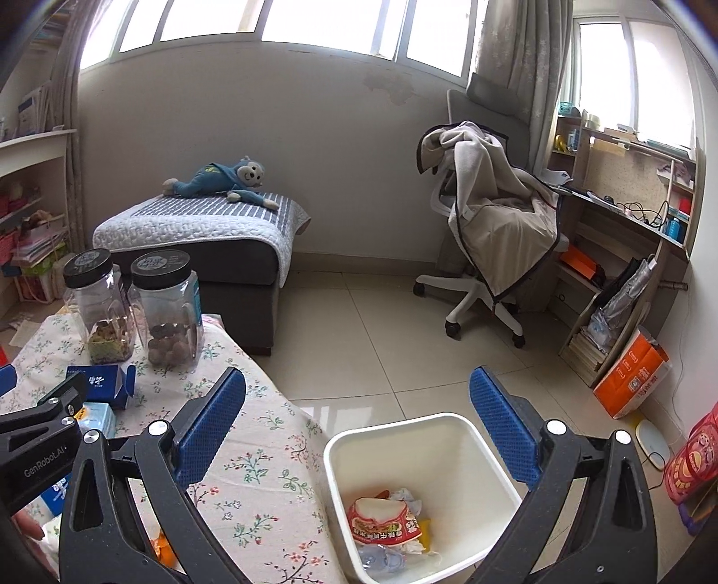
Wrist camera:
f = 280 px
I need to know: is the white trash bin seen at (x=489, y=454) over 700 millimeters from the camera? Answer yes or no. No
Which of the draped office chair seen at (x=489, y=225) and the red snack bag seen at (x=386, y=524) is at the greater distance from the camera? draped office chair
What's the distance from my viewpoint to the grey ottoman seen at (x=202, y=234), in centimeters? 55
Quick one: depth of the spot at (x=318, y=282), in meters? 1.24
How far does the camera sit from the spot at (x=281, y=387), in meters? 0.69
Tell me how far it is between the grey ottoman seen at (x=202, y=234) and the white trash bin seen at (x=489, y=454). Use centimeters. 69
